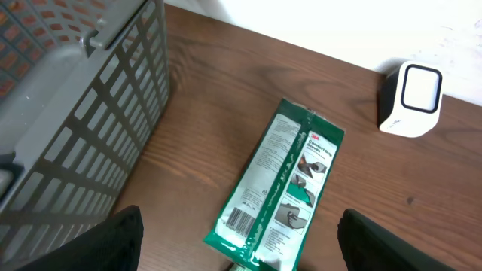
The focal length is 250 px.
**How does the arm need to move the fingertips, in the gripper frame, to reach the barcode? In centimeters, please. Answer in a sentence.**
The move is 0.4 cm to the left, 20.6 cm down and 20.1 cm forward.

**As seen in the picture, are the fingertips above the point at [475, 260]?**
Yes.

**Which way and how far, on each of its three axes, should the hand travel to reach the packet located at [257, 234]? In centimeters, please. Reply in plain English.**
2.2 cm to the right, 21.9 cm down and 19.0 cm forward, relative to the hand.

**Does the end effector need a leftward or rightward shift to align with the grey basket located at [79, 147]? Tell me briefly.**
left

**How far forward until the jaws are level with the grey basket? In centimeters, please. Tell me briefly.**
About 11.2 cm.

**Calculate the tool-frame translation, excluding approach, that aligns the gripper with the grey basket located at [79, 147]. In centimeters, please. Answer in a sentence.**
The sideways and vertical offset from the gripper's axis to the grey basket located at [79, 147] is 14.0 cm to the left and 2.9 cm down.

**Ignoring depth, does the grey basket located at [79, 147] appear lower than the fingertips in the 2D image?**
No.

